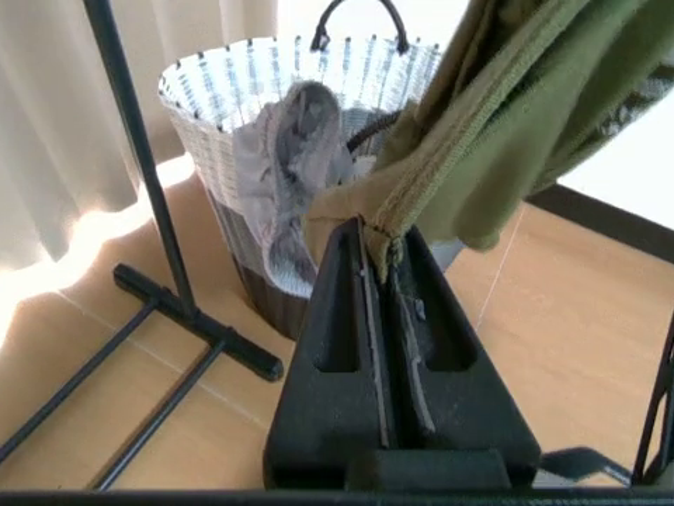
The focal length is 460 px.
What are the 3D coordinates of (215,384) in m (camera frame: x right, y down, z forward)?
(-0.212, 0.229, 0.791)

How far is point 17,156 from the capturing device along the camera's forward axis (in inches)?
28.22

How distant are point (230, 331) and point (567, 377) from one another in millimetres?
642

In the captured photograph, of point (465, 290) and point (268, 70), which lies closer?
point (268, 70)

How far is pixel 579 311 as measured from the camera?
0.958 m

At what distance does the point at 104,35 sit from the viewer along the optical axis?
0.434 meters

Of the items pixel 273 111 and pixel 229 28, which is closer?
pixel 273 111

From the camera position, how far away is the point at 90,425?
73.4cm

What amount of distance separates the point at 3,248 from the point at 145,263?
0.239 metres

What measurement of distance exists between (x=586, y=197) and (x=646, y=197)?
122 mm

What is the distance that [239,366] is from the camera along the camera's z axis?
81.4 cm

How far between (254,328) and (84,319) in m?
0.315

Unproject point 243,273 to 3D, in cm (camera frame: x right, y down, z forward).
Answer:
(-16.4, 3.5, 79.9)

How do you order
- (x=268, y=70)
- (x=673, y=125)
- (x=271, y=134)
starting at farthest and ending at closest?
(x=673, y=125) → (x=268, y=70) → (x=271, y=134)

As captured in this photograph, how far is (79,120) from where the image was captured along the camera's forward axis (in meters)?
0.794

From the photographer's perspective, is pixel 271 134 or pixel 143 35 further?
pixel 143 35

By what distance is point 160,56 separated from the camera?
2.926 ft

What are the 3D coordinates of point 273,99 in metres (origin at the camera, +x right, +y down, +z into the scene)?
(-0.105, -0.253, 0.745)

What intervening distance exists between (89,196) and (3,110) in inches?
9.33

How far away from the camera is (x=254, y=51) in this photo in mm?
685

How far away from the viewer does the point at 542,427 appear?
794 millimetres

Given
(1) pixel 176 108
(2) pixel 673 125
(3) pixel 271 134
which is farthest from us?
(2) pixel 673 125

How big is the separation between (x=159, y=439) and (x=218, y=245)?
1.303 feet
